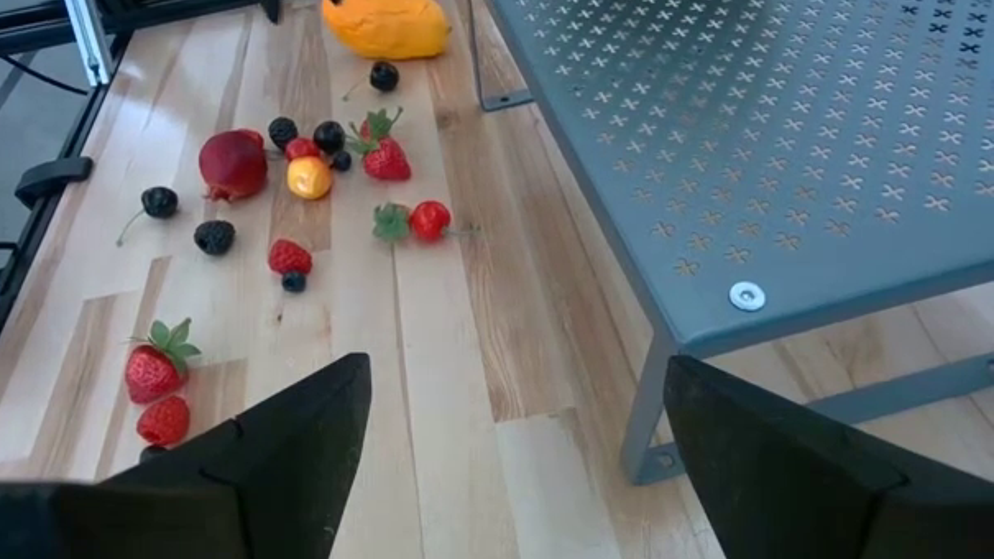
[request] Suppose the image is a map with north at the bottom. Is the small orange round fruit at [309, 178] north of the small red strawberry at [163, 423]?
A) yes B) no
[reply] B)
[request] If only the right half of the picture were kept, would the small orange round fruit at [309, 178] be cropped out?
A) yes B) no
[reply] A)
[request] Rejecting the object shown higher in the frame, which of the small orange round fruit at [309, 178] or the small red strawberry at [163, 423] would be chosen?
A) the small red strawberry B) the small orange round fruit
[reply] A)
